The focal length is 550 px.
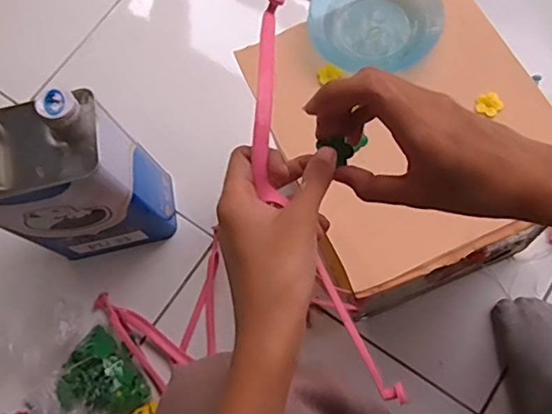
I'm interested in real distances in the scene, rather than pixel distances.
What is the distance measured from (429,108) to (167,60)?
683 millimetres

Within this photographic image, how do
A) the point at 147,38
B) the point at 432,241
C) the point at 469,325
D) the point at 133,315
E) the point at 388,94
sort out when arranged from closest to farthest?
the point at 388,94 < the point at 432,241 < the point at 469,325 < the point at 133,315 < the point at 147,38

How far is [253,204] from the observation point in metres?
0.306

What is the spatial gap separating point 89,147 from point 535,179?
436 millimetres

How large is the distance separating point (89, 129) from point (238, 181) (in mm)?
315

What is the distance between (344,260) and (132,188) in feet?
0.937

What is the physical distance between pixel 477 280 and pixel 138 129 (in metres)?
0.542

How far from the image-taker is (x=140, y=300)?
781mm

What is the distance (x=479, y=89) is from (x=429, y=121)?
0.932ft

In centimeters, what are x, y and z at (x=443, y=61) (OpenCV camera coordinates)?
(16.9, -14.8, 54.1)

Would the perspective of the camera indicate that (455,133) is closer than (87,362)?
Yes

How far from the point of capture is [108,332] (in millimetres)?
730

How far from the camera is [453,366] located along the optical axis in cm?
66.1

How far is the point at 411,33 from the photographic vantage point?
0.519 meters

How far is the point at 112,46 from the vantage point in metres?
0.886

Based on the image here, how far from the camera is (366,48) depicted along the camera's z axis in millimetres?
532

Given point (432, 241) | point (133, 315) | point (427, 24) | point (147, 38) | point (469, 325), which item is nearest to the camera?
point (432, 241)

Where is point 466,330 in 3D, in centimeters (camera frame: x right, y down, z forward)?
(23.4, 14.9, 66.6)

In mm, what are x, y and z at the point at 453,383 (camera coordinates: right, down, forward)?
(214, 211, 655)

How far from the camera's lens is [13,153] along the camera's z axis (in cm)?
59.7

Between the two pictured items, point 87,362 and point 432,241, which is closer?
point 432,241

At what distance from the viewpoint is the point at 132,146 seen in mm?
663

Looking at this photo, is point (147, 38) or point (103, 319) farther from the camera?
point (147, 38)
